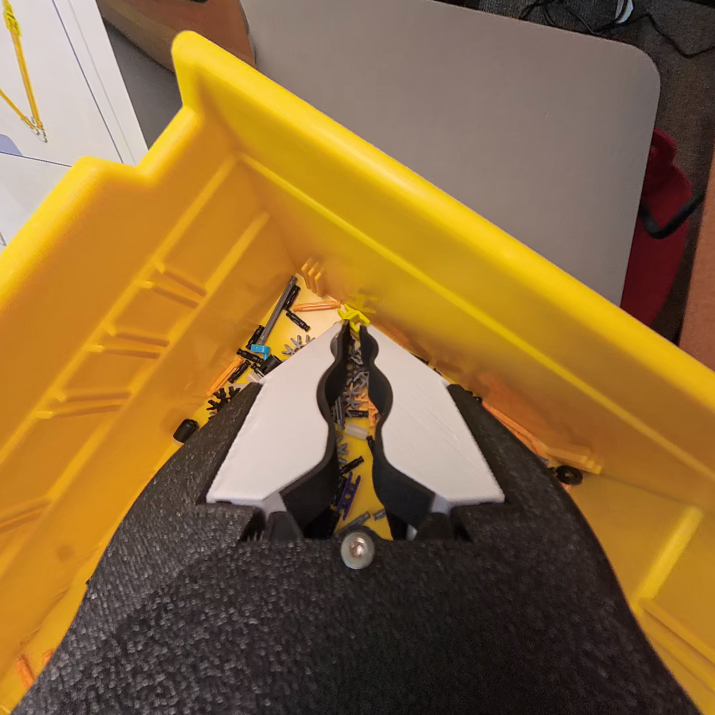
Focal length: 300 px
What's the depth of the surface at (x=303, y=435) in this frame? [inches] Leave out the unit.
3.1
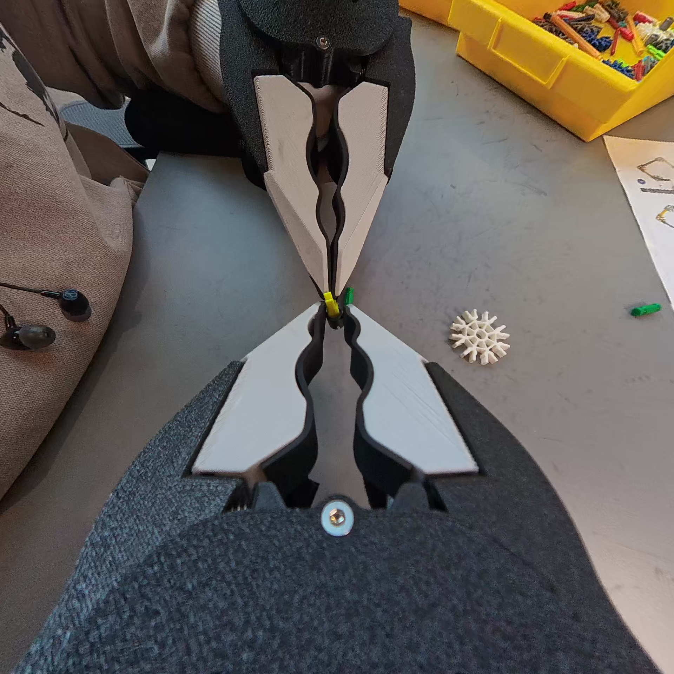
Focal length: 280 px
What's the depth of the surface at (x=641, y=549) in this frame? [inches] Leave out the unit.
5.8
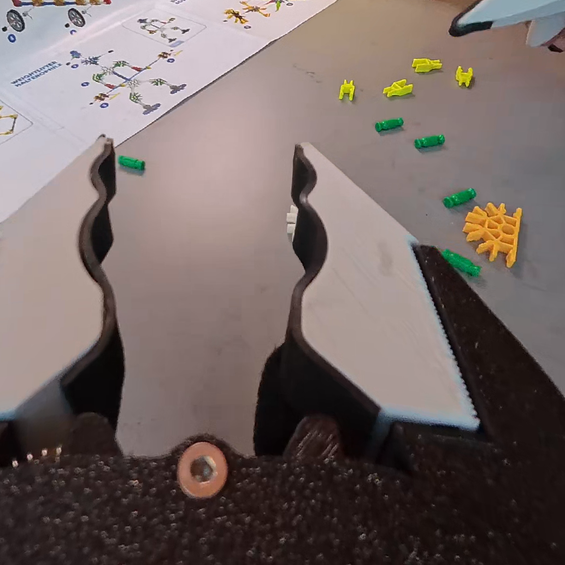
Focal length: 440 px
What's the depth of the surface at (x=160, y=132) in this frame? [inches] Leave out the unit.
11.2
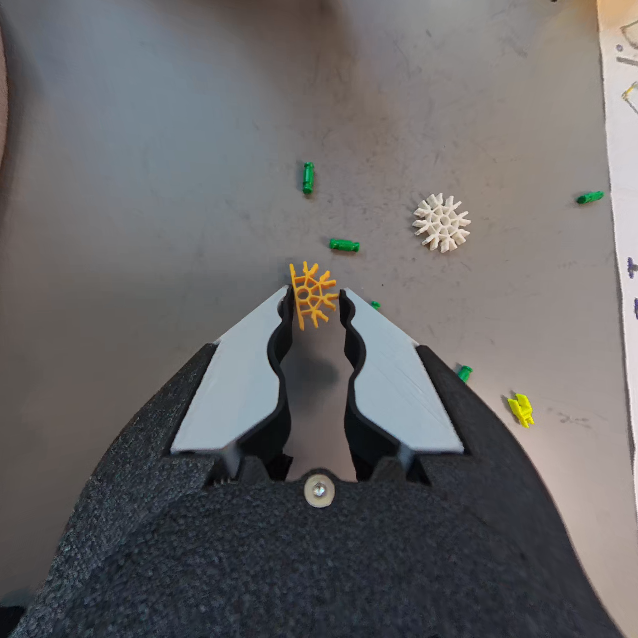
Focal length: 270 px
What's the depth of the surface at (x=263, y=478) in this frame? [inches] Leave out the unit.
2.2
